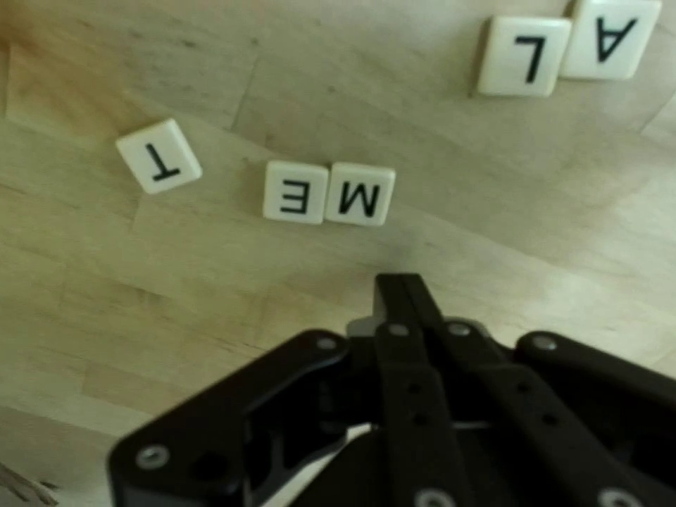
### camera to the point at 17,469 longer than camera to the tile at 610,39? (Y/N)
Y

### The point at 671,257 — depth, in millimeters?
176 mm

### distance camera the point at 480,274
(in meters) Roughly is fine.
0.18 m

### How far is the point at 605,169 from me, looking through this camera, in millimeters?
156 mm

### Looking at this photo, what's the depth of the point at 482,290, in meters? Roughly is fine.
0.18 m

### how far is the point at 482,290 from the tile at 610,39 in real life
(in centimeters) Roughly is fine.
9 cm

